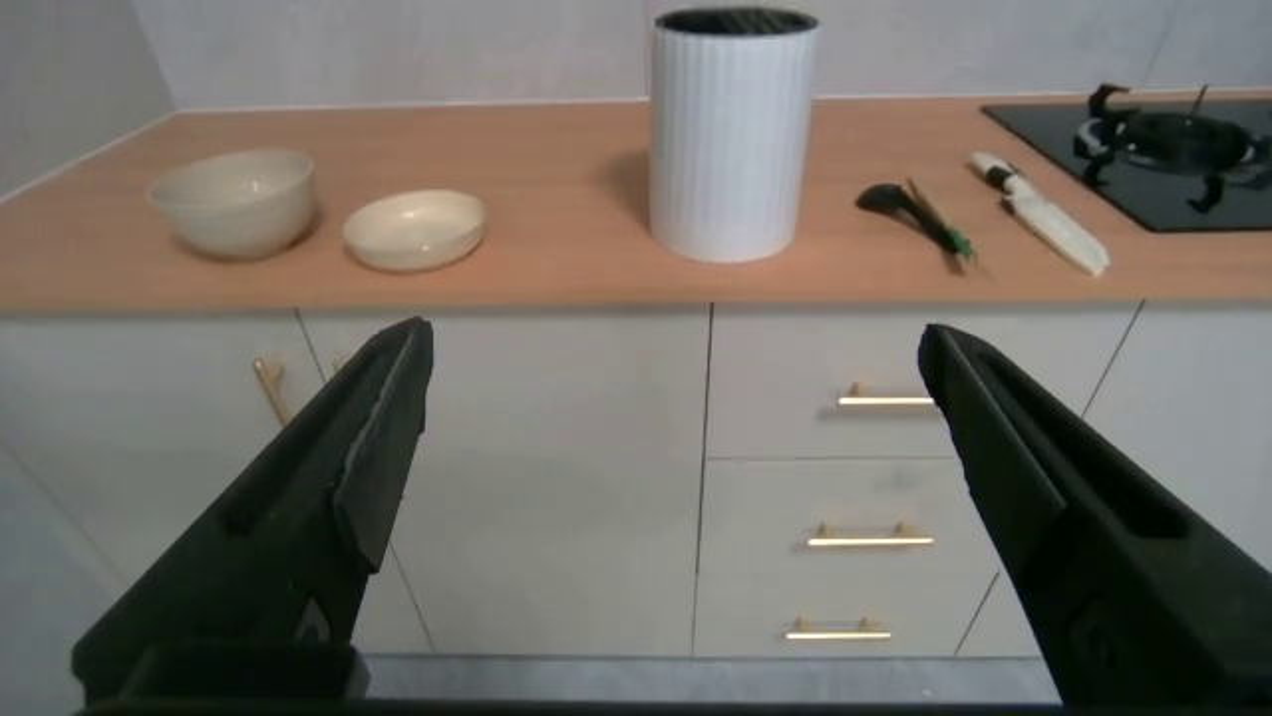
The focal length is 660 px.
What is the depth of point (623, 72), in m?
1.000
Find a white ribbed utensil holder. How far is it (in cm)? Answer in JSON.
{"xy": [734, 132], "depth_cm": 50.9}
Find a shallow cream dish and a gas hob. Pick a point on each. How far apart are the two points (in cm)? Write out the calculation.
Shallow cream dish: pixel (414, 227), depth ≈ 65.3 cm
Gas hob: pixel (1153, 150), depth ≈ 77.5 cm
Difference in the image plane ≈ 84.8 cm
Depth difference = 77.5 - 65.3 = 12.2 cm
Total distance = sqrt(difference in the image plane^2 + depth difference^2) = sqrt(84.8^2 + 12.2^2) = 85.7 cm
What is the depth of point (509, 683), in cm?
103.3
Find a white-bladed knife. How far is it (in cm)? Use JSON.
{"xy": [1036, 211], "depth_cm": 63.9}
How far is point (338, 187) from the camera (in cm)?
75.0
